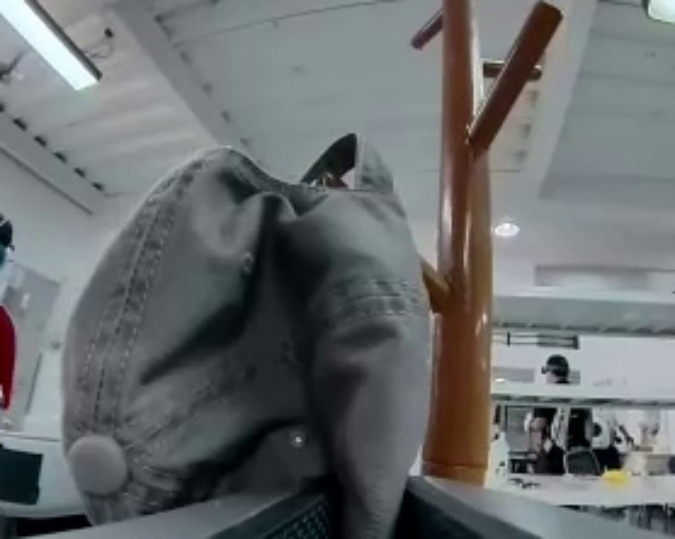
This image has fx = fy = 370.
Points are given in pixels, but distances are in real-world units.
The vector from the spot at pixel 210,404 to the spot at pixel 110,112 has a length of 3.1 m.
The spot at pixel 95,370 and the spot at pixel 581,173 sit about 2.8 m from each other.
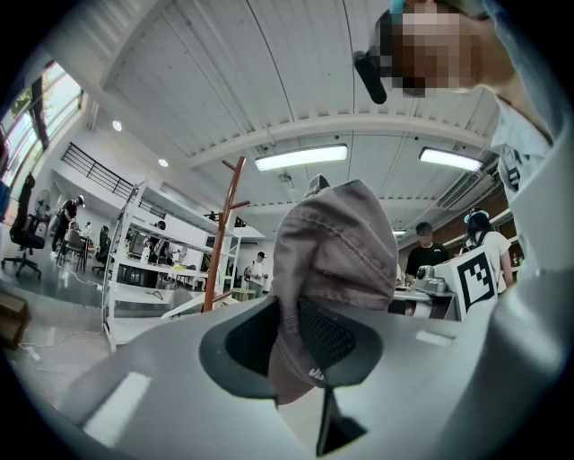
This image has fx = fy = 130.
The vector from the spot at pixel 359,112 to the spot at pixel 228,137 has a length of 1.8 m.
The spot at pixel 293,109 and the spot at pixel 267,110 sit about 0.3 m from each other.
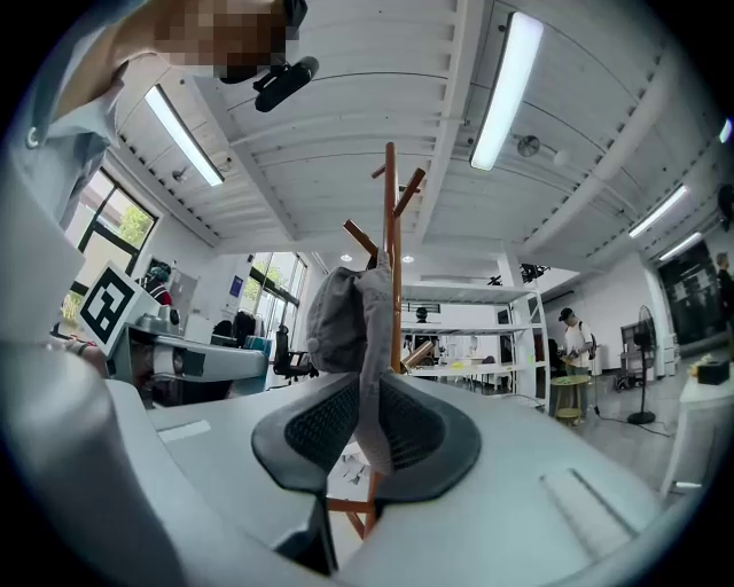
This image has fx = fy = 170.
The vector from the spot at pixel 457,157 to the spot at pixel 398,219 has a length of 1.8 m.
The spot at pixel 410,195 and the spot at pixel 240,257 sit about 4.6 m from each other.
